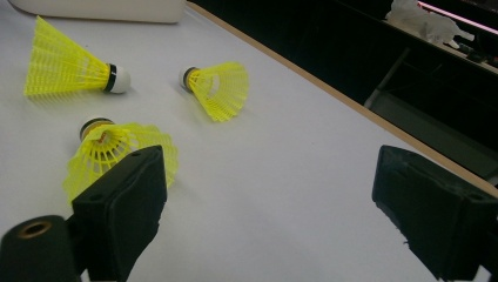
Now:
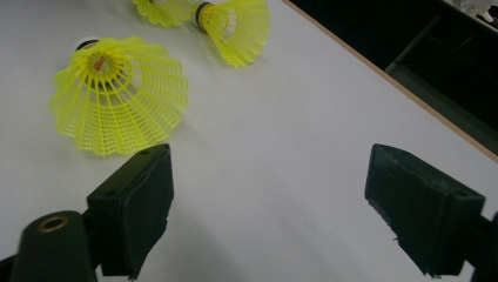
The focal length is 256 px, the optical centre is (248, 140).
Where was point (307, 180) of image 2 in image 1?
[291, 223]
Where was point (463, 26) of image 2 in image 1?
[432, 55]
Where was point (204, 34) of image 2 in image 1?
[192, 94]
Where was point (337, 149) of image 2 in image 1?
[318, 190]
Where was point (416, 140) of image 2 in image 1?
hidden
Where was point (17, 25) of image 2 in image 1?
[30, 108]
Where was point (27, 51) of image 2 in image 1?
[38, 130]
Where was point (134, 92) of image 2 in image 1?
hidden
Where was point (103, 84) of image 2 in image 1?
[105, 153]
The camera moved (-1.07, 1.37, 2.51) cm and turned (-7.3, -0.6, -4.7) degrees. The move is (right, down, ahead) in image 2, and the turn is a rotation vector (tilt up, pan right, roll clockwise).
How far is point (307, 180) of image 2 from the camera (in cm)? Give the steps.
Same point in image 1: (291, 223)
Lens distortion: small
Without the rotation = (291, 223) rotated by (7.3, 0.6, 4.7) degrees = (287, 192)
Disparity in x = 287 - 307 = -20 px
Pixels from centre = 287 - 248 = 39 px
Depth = (focal length * move right - pixels from centre * move ahead) / disparity = (256 * (-1.07) - 39 * 2.51) / (-20) = (-273.92 - 97.89) / (-20) = -371.81 / (-20) = 18.6 cm
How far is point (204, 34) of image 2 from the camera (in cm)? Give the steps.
Same point in image 1: (192, 94)
Lens distortion: small
Without the rotation = (192, 94) rotated by (7.3, 0.6, 4.7) degrees = (198, 55)
Disparity in y = 55 - 34 = 21 px
Pixels from centre = 55 - 140 = -85 px
Depth = (focal length * move down - pixels from centre * move ahead) / disparity = (256 * 1.37 - (-85) * 2.51) / 21 = (350.72 - (-213.35)) / 21 = 564.07 / 21 = 26.9 cm
